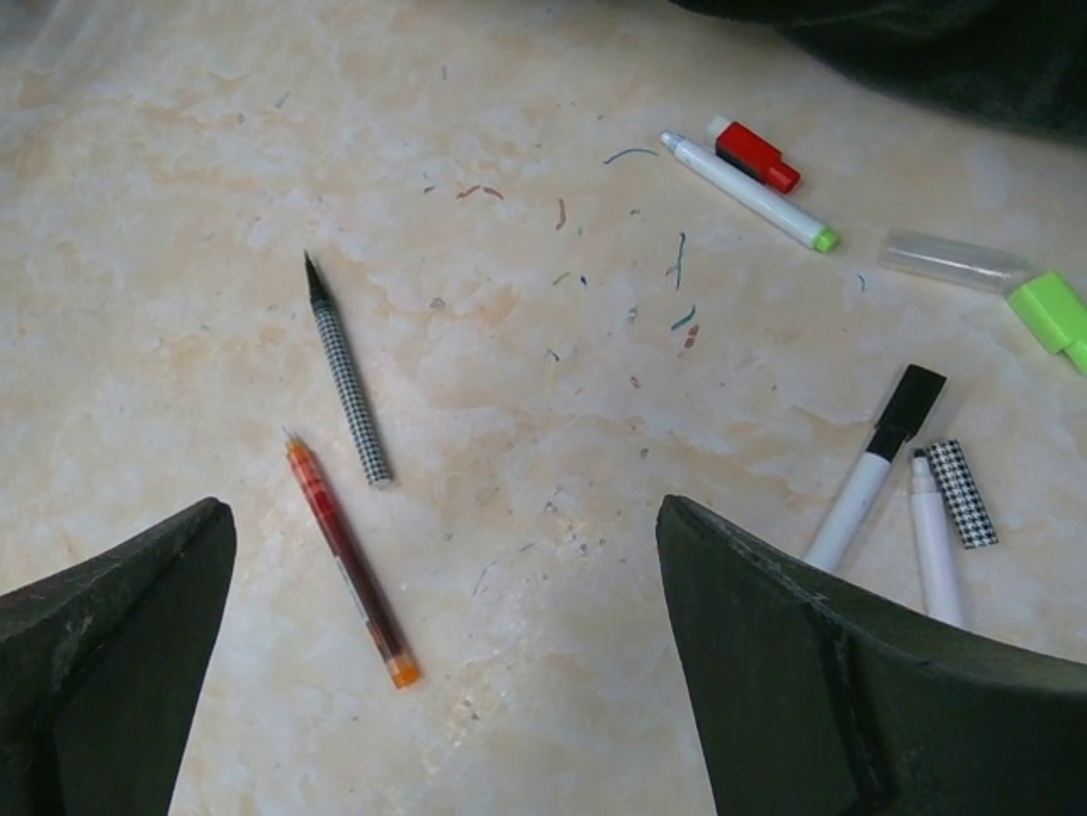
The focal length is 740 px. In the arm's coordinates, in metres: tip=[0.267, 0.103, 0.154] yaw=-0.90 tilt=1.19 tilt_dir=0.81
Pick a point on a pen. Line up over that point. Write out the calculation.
Pen: at (362, 585)
Going straight down, the gripper lands at: (568, 571)
Offset right in the picture ≈ -0.084 m
Offset up in the picture ≈ -0.004 m
Picture right, in the arm's axes = (cos(yaw), sin(yaw)) = (cos(-0.90), sin(-0.90)) = (0.622, -0.783)
Picture up, in the arm's axes = (-sin(yaw), cos(yaw)) = (0.783, 0.622)
Move = offset right * picture right + offset up * picture up = -0.084 * (0.622, -0.783) + (-0.004) * (0.783, 0.622) = (-0.055, 0.063) m
Target = tip + move = (0.267, 0.103) + (-0.055, 0.063) = (0.212, 0.166) m
Distance to move = sqrt((-0.055)^2 + 0.063^2) = 0.084 m
Lined up to begin with (within 0.02 m)? 0.084 >= 0.02, so no
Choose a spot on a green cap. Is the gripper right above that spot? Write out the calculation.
Green cap: at (1052, 313)
Going straight down, the gripper lands at: (568, 571)
Offset right in the picture ≈ 0.166 m
Offset up in the picture ≈ 0.077 m
Picture right, in the arm's axes = (cos(yaw), sin(yaw)) = (cos(-0.90), sin(-0.90)) = (0.622, -0.783)
Picture up, in the arm's axes = (-sin(yaw), cos(yaw)) = (0.783, 0.622)
Move = offset right * picture right + offset up * picture up = 0.166 * (0.622, -0.783) + 0.077 * (0.783, 0.622) = (0.164, -0.082) m
Target = tip + move = (0.267, 0.103) + (0.164, -0.082) = (0.431, 0.021) m
Distance to move = sqrt(0.164^2 + (-0.082)^2) = 0.183 m
Lined up (within 0.02 m)? 0.183 >= 0.02, so no
